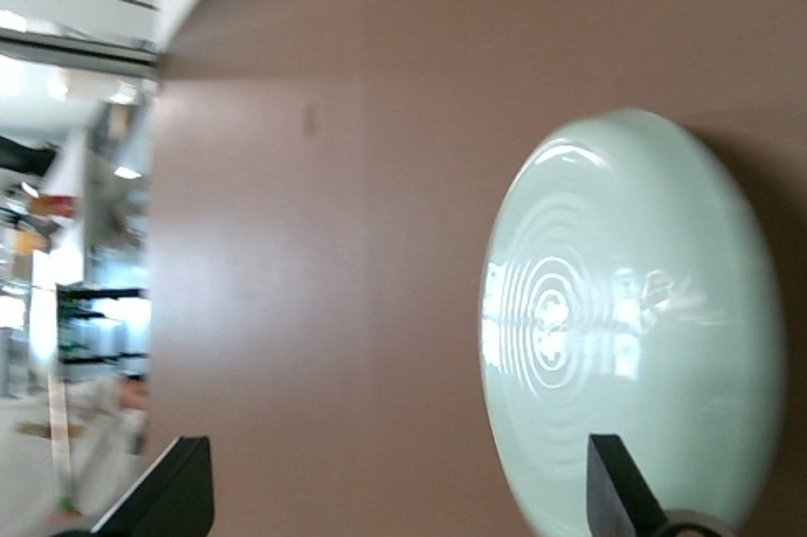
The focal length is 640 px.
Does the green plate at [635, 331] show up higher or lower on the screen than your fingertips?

Higher

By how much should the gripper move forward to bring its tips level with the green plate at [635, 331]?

6.6 centimeters

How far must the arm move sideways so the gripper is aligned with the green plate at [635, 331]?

Right: 8.0 centimeters

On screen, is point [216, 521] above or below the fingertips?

Below

